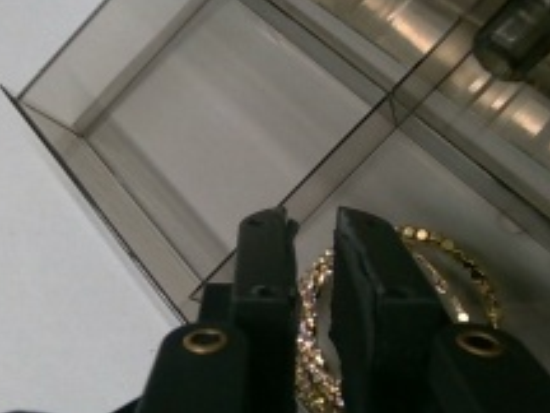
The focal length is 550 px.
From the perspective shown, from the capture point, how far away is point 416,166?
0.14 m

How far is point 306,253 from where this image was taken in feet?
0.45

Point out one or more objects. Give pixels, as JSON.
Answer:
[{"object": "gold bracelet", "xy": [454, 261]}]

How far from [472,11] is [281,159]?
63mm

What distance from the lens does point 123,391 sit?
142mm

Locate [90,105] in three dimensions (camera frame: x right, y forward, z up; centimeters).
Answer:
(-5.8, 17.2, 3.2)

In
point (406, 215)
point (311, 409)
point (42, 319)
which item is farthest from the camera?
point (42, 319)

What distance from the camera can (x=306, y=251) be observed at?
0.14 metres

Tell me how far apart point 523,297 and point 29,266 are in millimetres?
133

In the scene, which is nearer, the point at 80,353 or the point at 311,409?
the point at 311,409

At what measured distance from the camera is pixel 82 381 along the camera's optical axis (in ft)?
0.48

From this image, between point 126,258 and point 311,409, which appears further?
point 126,258

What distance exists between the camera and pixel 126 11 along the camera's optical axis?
0.18 meters

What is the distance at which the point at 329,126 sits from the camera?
5.73 inches

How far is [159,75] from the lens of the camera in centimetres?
16.7

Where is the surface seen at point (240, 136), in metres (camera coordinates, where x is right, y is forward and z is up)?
(-0.010, 0.153, 0.019)

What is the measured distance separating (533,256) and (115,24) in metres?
0.14

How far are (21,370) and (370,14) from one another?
13.8cm
